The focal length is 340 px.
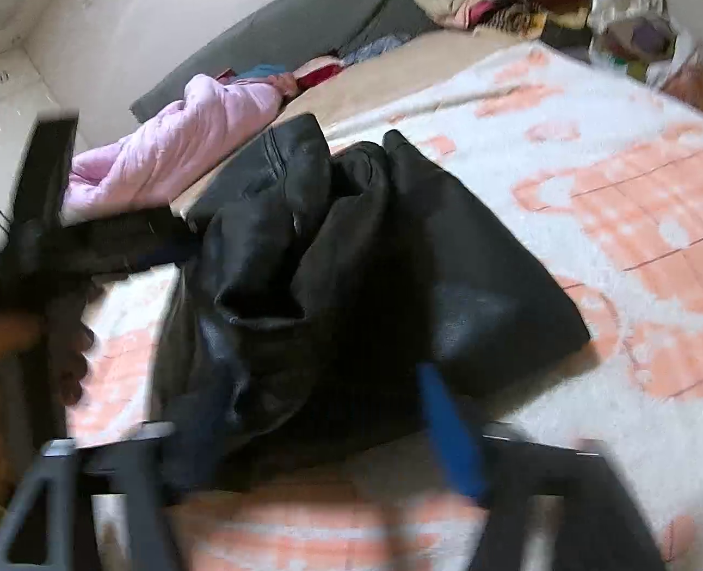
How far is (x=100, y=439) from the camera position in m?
0.254

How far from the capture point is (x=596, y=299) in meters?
0.146

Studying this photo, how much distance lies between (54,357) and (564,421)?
9.98 inches

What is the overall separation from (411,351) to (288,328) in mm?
54

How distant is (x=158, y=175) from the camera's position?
3.104 feet

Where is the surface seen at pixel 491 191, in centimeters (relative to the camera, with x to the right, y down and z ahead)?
(11.9, -7.9, 25.7)

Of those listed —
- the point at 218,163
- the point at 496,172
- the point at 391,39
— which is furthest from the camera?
the point at 391,39

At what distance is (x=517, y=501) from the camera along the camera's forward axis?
53 millimetres

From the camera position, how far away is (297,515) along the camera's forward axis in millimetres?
149

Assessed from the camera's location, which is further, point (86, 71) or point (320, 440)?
point (86, 71)

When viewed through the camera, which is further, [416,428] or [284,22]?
[284,22]

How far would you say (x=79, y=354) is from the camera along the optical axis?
13.4 cm

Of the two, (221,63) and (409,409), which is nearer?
(409,409)

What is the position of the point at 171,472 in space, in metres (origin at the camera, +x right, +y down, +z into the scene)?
(-0.041, 0.045, 0.061)

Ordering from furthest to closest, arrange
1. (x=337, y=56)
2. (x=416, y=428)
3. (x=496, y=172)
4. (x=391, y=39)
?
(x=337, y=56) → (x=391, y=39) → (x=496, y=172) → (x=416, y=428)

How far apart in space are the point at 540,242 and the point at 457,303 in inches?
4.07

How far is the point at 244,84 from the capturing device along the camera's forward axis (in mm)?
1178

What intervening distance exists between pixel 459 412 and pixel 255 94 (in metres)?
1.389

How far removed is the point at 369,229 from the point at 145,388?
11.54 inches

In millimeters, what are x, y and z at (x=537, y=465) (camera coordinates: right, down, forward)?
(45, 43, 62)

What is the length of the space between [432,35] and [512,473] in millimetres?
1786

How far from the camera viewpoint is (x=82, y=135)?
2000 mm

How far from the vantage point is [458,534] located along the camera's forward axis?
0.112 metres
